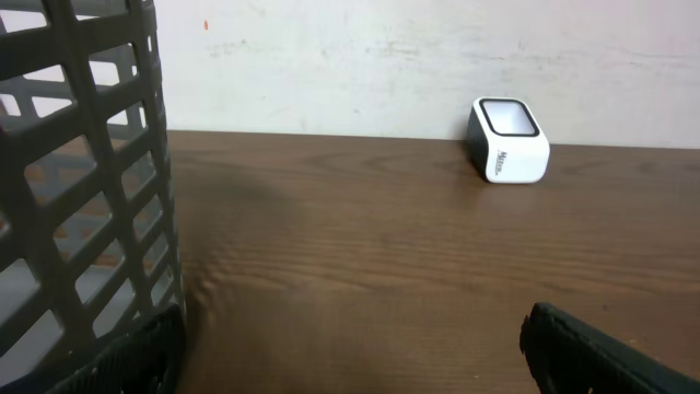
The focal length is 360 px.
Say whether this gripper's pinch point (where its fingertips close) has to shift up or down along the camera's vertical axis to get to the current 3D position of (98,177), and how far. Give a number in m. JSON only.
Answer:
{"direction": "up", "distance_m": 0.041}

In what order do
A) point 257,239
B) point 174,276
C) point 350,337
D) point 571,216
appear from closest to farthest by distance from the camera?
point 174,276 → point 350,337 → point 257,239 → point 571,216

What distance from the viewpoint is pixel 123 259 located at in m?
0.154

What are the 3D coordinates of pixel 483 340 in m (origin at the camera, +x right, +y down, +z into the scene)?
(0.106, 0.115, 0.283)

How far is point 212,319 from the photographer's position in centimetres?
28.6

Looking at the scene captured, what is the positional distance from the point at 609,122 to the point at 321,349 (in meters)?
0.633

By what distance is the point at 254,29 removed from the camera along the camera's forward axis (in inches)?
20.43

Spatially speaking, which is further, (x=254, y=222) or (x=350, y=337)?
(x=254, y=222)

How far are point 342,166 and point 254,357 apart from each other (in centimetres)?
31.0

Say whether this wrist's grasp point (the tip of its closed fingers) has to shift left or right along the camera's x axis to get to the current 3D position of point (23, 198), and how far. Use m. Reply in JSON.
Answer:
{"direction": "left", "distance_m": 0.094}

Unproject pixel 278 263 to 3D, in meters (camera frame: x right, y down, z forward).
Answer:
(-0.072, 0.064, 0.345)

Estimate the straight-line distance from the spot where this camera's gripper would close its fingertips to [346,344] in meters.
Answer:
0.196

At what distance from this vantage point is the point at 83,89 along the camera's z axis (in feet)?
0.386

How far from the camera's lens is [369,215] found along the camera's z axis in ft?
1.379

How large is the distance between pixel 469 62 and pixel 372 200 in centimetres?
28.7

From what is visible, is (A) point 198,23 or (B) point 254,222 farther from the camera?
(A) point 198,23

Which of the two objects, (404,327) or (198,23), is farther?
(198,23)

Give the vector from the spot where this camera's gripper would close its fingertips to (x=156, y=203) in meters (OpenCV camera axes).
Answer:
(-0.101, -0.031, 0.089)

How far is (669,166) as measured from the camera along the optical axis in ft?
1.895

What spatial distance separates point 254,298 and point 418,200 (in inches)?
9.33

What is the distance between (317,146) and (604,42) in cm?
47.2

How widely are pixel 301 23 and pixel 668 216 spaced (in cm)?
56.1

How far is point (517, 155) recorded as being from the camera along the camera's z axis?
1.559 feet

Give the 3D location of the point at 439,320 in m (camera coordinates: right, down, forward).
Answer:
(0.073, 0.103, 0.298)

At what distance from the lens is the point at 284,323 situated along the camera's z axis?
0.941 ft

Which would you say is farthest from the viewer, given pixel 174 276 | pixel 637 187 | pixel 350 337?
pixel 637 187

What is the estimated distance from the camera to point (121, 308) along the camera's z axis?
6.61 inches
